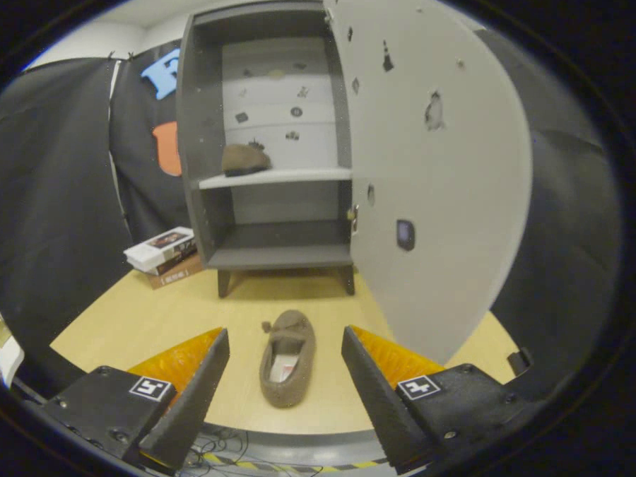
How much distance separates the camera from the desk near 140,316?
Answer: approximately 43.5 cm
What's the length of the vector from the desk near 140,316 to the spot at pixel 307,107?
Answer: approximately 88.6 cm
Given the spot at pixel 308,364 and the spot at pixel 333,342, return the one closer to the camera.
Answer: the spot at pixel 308,364
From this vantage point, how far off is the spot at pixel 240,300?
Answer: approximately 56.1 cm
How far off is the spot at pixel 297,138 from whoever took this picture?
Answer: approximately 66.6 cm
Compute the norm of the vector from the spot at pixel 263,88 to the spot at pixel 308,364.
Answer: approximately 86.1 cm
